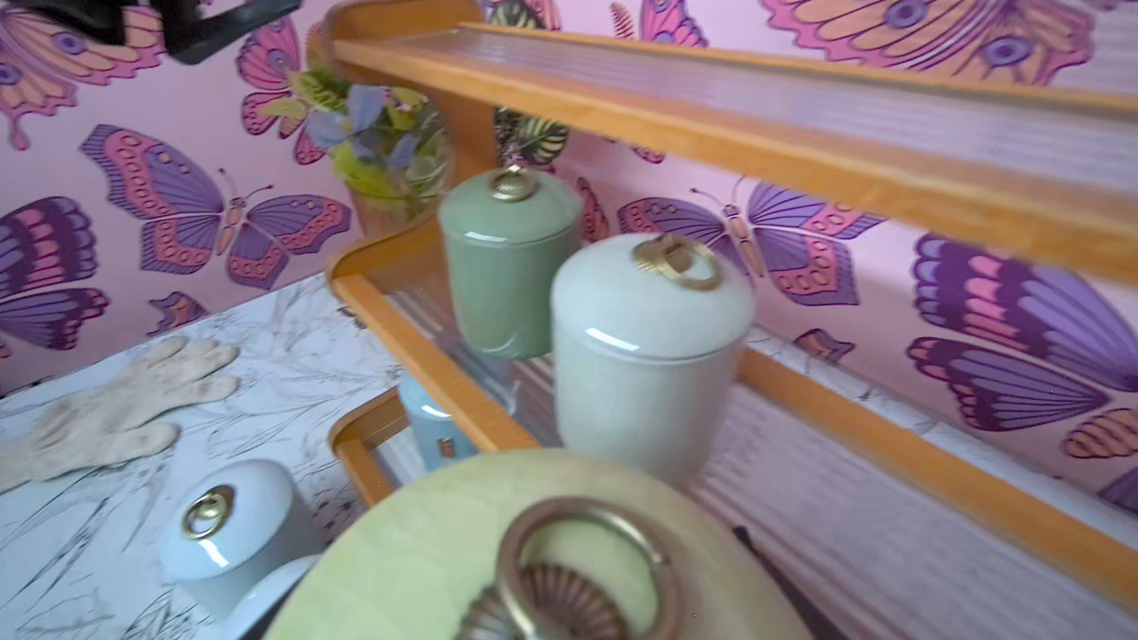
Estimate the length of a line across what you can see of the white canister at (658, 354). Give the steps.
Actual size ≈ 6.8 cm
Edge pixels: (553, 321), (733, 378)
Size in the image = √((733 - 553)² + (378 - 321)²) = 189 px
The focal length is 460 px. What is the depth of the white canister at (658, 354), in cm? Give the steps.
Distance from the camera = focal length · actual size / size in the image = 460 · 6.8 / 189 = 16.6 cm
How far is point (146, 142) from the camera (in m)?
0.533
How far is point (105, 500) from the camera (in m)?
0.382
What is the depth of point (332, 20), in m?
0.260
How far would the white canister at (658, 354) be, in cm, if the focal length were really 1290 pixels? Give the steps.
Distance from the camera = focal length · actual size / size in the image = 1290 · 6.8 / 189 = 46.4 cm
